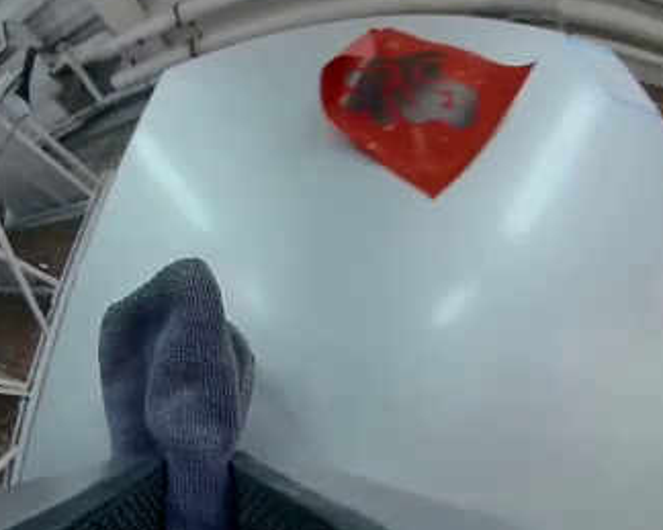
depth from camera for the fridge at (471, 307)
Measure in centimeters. 16.0 centimetres
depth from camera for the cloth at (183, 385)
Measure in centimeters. 8.4 centimetres
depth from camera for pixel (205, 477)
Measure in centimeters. 7.6 centimetres
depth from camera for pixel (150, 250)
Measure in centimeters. 19.1 centimetres
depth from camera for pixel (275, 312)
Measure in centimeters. 16.4 centimetres
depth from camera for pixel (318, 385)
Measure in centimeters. 14.6 centimetres
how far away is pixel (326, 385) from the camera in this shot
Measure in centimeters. 14.6 centimetres
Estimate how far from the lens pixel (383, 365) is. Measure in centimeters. 14.9 centimetres
